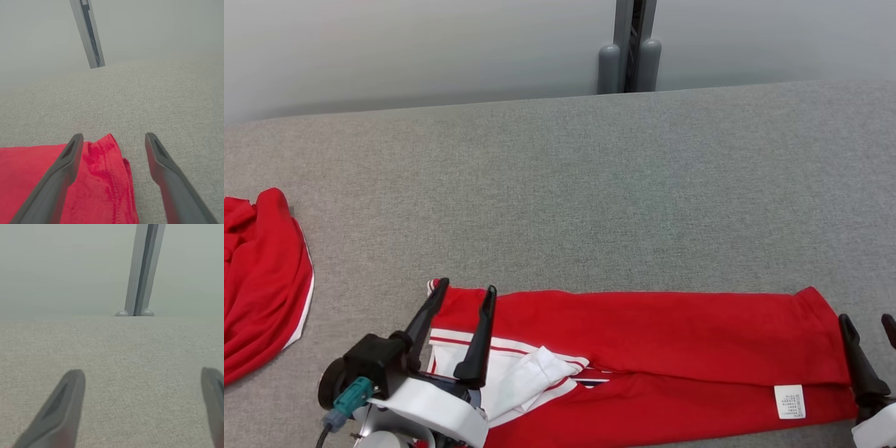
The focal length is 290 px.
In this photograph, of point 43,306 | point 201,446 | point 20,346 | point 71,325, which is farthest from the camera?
point 43,306

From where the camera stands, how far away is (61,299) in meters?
0.708

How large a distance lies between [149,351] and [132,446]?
0.489 ft

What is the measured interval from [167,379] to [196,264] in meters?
0.538

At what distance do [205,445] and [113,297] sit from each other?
1.807 ft

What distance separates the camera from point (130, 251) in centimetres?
69.6

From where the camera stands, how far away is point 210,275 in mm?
784

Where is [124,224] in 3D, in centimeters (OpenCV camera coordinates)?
(2.8, -24.4, 66.1)

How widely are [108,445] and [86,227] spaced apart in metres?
0.525

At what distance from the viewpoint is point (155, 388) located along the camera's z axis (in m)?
0.289

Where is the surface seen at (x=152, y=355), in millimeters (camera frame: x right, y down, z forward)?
(48, 23, 346)

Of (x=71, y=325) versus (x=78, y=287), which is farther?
(x=78, y=287)

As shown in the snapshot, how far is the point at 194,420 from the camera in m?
0.254

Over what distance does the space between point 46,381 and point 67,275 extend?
43.9cm

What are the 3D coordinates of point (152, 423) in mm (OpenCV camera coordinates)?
(35, 76, 247)

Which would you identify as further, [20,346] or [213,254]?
[213,254]

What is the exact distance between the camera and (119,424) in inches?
9.56

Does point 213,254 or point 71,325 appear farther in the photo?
point 213,254

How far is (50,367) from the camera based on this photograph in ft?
1.003

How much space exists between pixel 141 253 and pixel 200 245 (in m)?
0.158

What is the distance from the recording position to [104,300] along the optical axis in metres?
0.740

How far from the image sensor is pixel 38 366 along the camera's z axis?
30.6 cm

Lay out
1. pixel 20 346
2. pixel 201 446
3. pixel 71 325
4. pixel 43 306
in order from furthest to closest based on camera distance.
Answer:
pixel 43 306 > pixel 71 325 > pixel 20 346 > pixel 201 446
